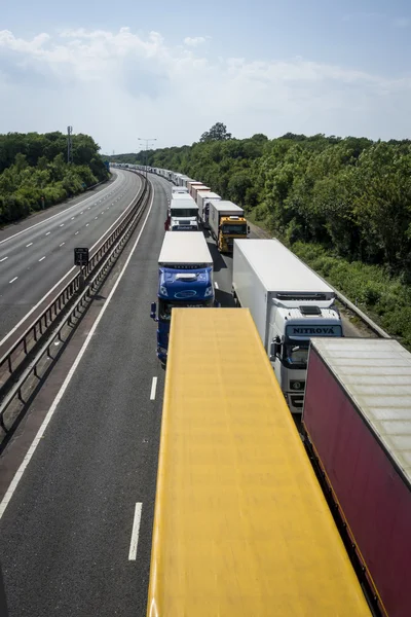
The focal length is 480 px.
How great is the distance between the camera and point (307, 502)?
7598mm

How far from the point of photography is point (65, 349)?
20.5 metres

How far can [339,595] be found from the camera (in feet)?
19.7

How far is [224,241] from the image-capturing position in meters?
39.4

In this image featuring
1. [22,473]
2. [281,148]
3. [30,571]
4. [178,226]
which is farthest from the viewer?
[281,148]

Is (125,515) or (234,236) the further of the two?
(234,236)

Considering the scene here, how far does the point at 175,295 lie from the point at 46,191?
2705 inches

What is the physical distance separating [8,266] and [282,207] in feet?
87.9

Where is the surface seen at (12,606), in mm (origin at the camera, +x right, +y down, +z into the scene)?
(-3601, 5560, 8914)

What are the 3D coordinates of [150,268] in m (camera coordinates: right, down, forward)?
(-4.10, -2.95, 35.59)

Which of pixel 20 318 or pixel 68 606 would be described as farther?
pixel 20 318

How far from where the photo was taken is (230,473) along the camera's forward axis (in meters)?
8.25

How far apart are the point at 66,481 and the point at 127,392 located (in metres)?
4.86

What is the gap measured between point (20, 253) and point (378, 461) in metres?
38.7

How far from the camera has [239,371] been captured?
12039 millimetres

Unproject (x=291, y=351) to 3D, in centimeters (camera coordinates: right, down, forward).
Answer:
(258, 128, 1434)

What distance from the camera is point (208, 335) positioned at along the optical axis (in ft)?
47.1

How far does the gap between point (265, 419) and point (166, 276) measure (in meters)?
9.97

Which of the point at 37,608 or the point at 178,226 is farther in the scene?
the point at 178,226

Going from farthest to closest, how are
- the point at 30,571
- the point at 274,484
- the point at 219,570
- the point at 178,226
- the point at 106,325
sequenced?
the point at 178,226 > the point at 106,325 > the point at 30,571 > the point at 274,484 > the point at 219,570

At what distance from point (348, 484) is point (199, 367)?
4.65 metres

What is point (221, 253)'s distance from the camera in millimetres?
40562

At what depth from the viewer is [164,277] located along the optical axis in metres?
18.7
